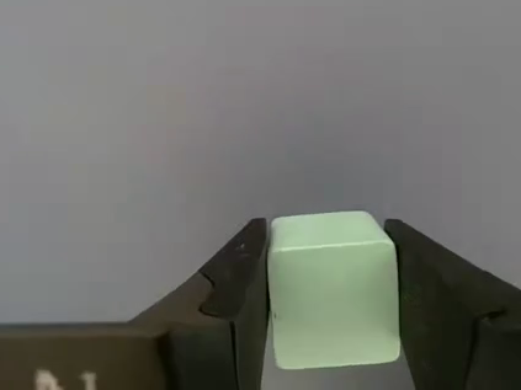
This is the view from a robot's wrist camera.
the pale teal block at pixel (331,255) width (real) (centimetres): 3
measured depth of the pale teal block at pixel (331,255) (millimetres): 87
